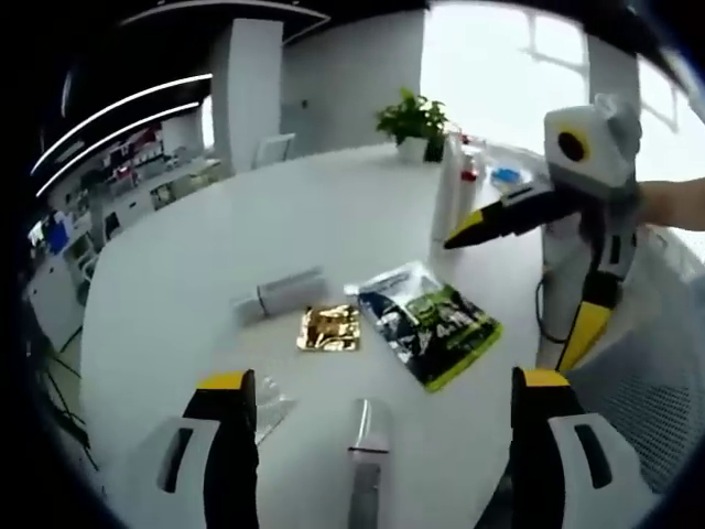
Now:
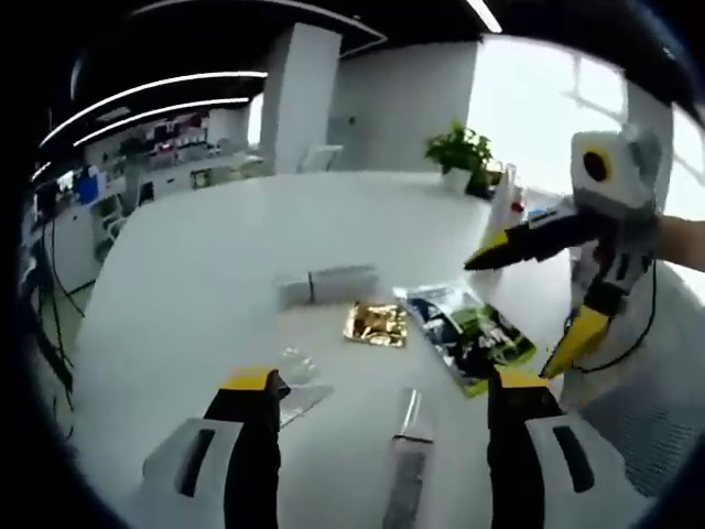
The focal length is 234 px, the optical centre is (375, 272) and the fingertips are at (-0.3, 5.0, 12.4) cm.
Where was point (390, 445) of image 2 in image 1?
[348, 456]
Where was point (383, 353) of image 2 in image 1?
[338, 359]
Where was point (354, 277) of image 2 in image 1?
[302, 284]
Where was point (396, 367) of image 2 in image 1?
[351, 372]
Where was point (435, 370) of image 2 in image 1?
[393, 369]
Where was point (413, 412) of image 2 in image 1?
[366, 423]
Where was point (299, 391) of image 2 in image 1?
[263, 411]
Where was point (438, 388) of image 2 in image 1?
[397, 388]
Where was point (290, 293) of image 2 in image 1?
[246, 311]
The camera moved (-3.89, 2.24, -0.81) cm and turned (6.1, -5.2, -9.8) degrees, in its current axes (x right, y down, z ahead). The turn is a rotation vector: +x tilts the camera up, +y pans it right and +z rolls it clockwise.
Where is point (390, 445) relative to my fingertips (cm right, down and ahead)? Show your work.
In image 1: (348, 456)
Lens distortion: too large to triangulate
Depth: about 13.1 cm
Right of the camera: about 1.0 cm
Down from the camera: about 12.1 cm
From the fingertips = (right, down, depth) - fingertips = (1.0, 12.1, 13.1) - (-0.3, 5.0, 12.4) = (1.3, 7.1, 0.7) cm
Would the fingertips close on that exact spot? no
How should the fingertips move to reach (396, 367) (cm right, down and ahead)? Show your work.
In image 1: (351, 372)
Lens distortion: too large to triangulate
Depth: about 19.5 cm
Right of the camera: about 1.8 cm
Down from the camera: about 8.5 cm
From the fingertips = (right, down, depth) - fingertips = (1.8, 8.5, 19.5) - (-0.3, 5.0, 12.4) = (2.1, 3.5, 7.1) cm
Would the fingertips close on that exact spot? no
